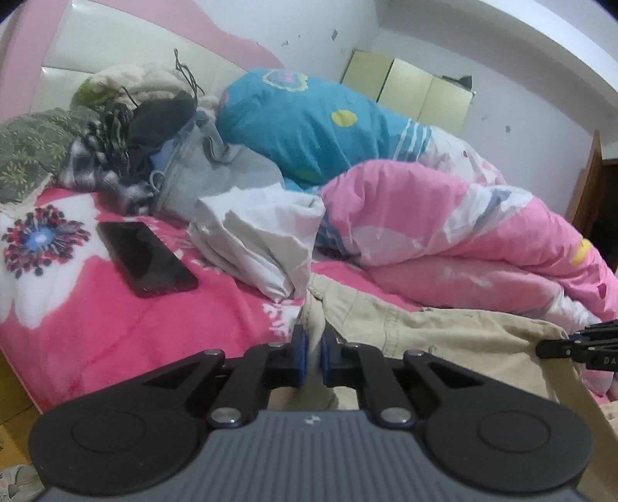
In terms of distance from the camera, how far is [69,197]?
0.30 meters

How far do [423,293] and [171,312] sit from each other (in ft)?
1.37

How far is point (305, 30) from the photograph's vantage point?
132.4 centimetres

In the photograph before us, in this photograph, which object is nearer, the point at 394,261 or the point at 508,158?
the point at 394,261

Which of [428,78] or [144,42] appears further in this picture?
[428,78]

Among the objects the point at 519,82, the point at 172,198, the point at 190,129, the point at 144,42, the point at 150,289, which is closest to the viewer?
the point at 150,289

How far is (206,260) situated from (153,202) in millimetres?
160

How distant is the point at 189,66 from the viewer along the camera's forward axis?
2.412ft

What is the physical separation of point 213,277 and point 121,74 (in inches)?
22.60

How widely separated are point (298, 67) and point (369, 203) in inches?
58.50

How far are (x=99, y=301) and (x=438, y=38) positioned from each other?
3227 mm

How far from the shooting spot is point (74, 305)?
18.2cm

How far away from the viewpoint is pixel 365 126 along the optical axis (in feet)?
1.92

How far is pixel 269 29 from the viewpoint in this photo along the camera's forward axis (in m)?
1.08

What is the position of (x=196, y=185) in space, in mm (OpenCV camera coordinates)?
(-185, -124, 426)

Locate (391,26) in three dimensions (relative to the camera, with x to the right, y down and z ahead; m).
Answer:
(0.823, -2.414, 2.110)

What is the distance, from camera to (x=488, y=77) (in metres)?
1.93

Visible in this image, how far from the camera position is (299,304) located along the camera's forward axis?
32.5cm

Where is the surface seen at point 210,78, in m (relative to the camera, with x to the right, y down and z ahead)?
(-0.363, -0.664, 0.837)

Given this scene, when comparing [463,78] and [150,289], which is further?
[463,78]

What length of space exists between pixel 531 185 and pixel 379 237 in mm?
2549

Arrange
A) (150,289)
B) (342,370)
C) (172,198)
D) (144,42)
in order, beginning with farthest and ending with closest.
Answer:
(144,42), (172,198), (150,289), (342,370)

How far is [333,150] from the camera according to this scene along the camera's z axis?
22.53 inches
